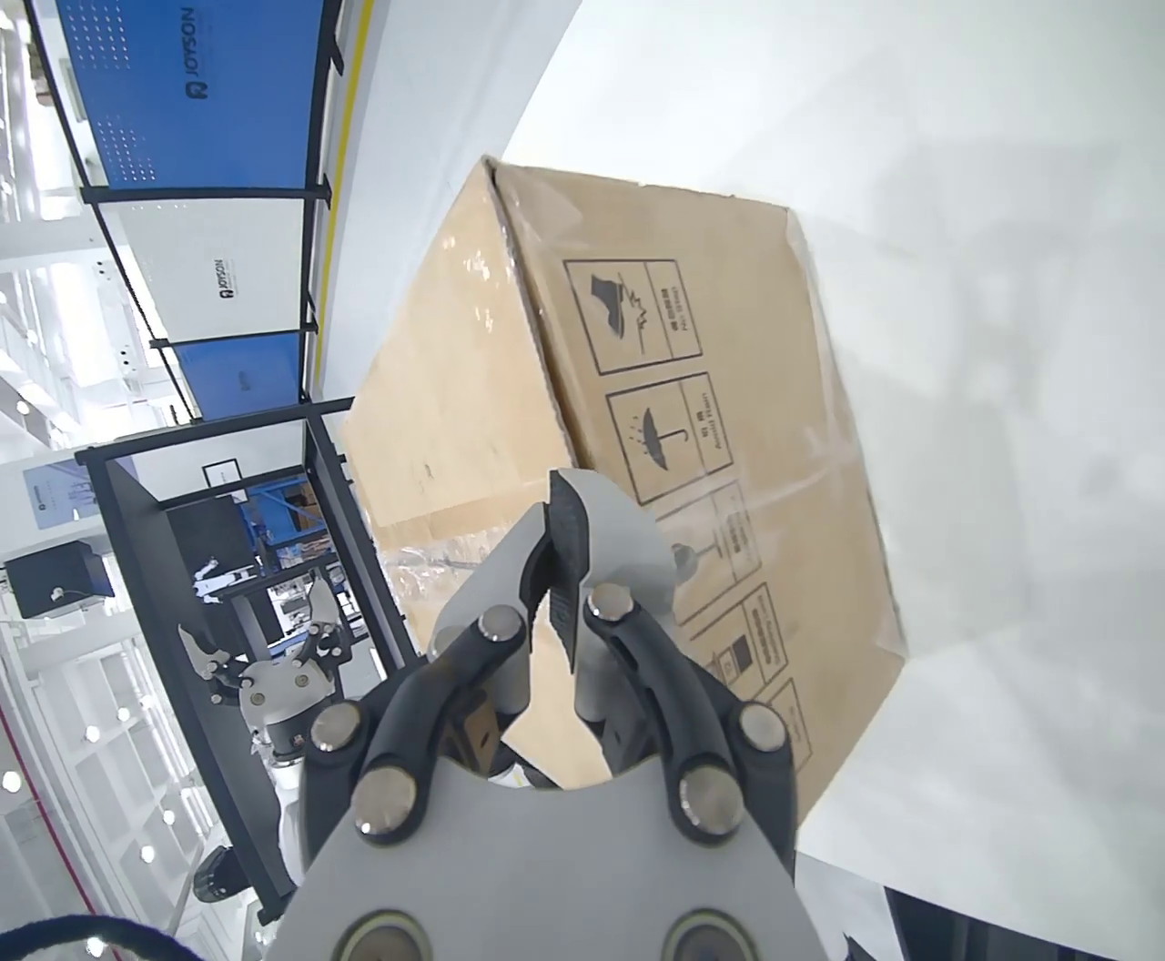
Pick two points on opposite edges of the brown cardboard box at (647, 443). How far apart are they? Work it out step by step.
Actual span ≈ 25.7 cm
Edges: (393, 327), (881, 550)
Span in pixels = √((881 − 393)² + (550 − 327)²) = 537 px
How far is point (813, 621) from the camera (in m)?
0.18
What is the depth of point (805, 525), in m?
0.18
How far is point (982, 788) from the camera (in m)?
0.21
